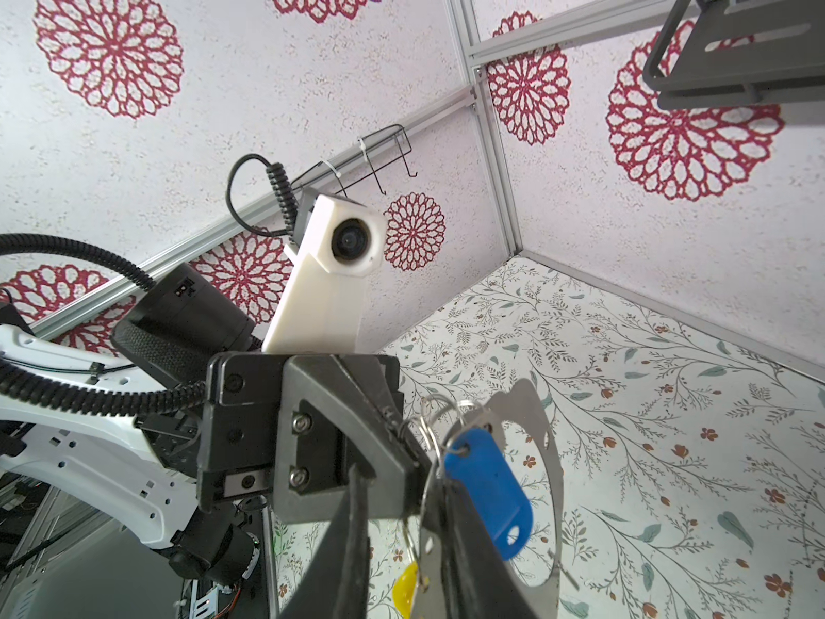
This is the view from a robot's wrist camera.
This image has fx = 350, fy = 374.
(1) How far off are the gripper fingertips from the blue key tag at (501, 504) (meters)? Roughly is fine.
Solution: 0.03 meters.
